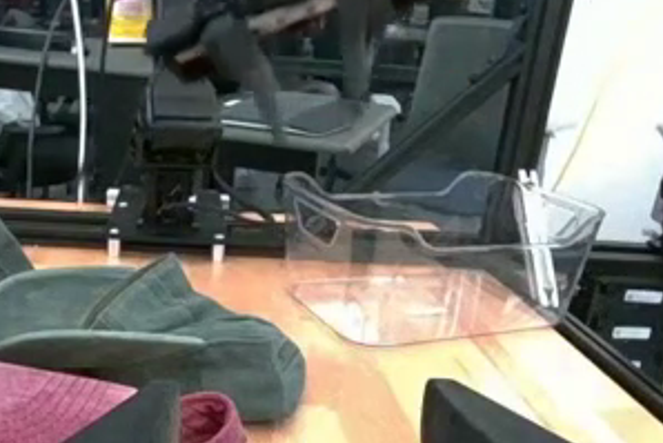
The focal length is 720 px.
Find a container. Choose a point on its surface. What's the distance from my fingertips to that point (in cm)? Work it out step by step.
Where the fingertips would meet: pixel (309, 413), depth ≈ 11.0 cm
Container: pixel (450, 263), depth ≈ 56.0 cm
Forward = object depth - fingertip depth = 56.0 - 11.0 = 45.0 cm
Right of the fingertips ≈ 15.2 cm
Down from the fingertips ≈ -3.8 cm
Distance = sqrt(forward^2 + right^2 + down^2) = sqrt(45.0^2 + 15.2^2 + (-3.8)^2) = 47.6 cm
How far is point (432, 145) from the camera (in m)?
0.76
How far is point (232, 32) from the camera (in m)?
0.45
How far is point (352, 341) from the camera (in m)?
0.58
